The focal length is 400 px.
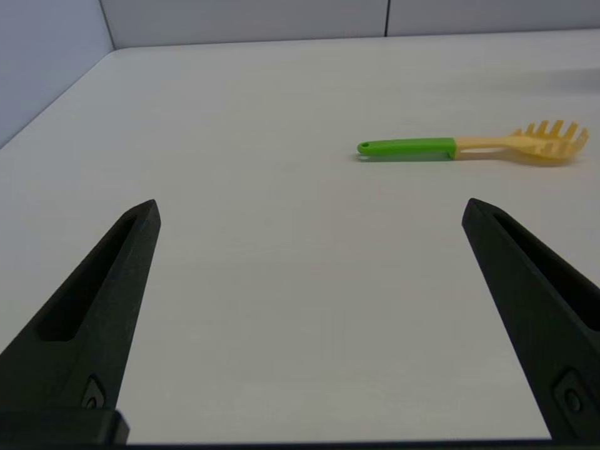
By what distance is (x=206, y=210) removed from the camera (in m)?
0.29

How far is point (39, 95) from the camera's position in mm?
437

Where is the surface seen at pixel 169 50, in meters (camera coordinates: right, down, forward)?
(-0.191, -0.254, 0.583)

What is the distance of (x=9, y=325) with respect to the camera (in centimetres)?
22.1

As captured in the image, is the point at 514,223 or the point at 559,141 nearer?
the point at 514,223

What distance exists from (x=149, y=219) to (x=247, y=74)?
432 mm

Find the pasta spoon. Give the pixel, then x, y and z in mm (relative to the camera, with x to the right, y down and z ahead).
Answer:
(474, 145), at (140, -64, 329)

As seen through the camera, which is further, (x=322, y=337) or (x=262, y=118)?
(x=262, y=118)

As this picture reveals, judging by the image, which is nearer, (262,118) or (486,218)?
(486,218)

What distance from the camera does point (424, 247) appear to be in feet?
0.85

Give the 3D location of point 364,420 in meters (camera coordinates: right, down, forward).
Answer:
(0.028, 0.087, 0.177)

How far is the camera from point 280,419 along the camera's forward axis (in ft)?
0.58

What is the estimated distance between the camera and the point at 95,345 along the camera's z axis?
0.07 metres

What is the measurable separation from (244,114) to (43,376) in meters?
0.38

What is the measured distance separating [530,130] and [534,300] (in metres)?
0.30

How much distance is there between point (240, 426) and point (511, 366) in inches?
5.17

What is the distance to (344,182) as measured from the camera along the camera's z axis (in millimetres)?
317

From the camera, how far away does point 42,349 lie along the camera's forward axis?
0.07 meters
